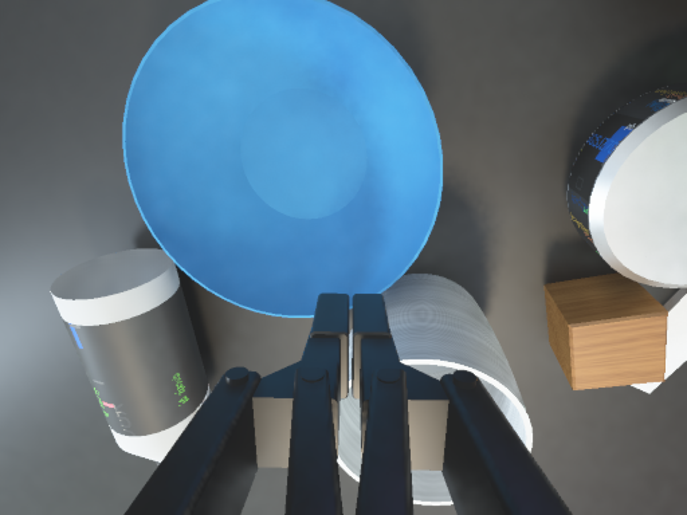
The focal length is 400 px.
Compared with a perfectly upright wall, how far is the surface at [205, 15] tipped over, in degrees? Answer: 12 deg.
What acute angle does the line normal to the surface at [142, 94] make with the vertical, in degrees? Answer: 78 deg.
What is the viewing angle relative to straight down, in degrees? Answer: 27 deg.
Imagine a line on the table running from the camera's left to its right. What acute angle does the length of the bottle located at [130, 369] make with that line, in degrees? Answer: 86 deg.
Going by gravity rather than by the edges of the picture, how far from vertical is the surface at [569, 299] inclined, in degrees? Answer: 0 deg.
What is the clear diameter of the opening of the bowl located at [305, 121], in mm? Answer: 133 millimeters.
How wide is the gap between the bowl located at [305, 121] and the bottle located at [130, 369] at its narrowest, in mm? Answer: 26 millimeters.
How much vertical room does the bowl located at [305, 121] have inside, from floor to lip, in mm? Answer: 47 millimeters.
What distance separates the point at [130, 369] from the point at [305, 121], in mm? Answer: 160 millimeters.
